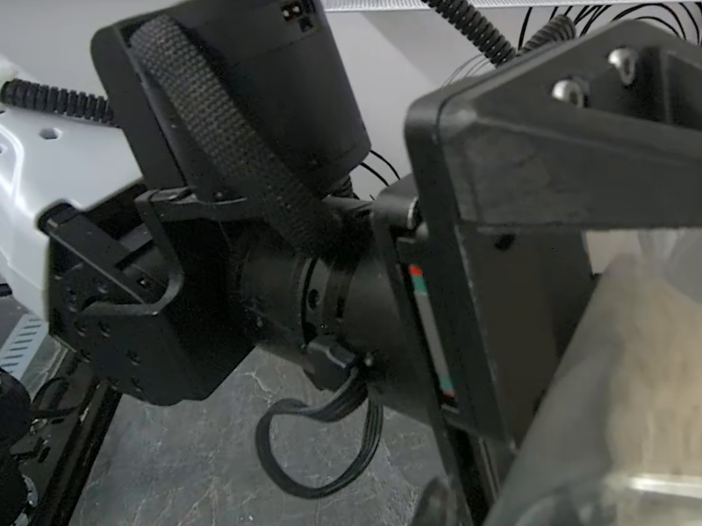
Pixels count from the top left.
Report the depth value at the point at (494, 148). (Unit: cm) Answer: I'd say 9.2 cm.
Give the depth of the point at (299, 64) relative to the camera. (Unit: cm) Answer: Roughly 16.9 cm.
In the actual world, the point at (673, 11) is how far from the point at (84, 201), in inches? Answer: It comes to 26.6 in.
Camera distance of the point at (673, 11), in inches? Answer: Depth: 24.7 in.
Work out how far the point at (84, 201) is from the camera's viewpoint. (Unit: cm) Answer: Maybe 23.9 cm.
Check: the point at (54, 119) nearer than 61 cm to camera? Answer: yes
